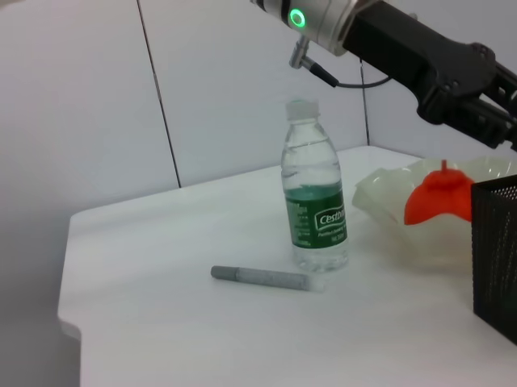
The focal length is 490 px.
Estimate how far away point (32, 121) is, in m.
0.824
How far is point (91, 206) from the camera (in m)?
0.886
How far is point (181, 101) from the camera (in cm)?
89.0
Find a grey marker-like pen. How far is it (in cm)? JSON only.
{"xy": [237, 274], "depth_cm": 50.6}
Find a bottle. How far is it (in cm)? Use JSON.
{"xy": [311, 169], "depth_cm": 47.3}
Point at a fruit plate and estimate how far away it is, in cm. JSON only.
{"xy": [383, 193], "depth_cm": 59.3}
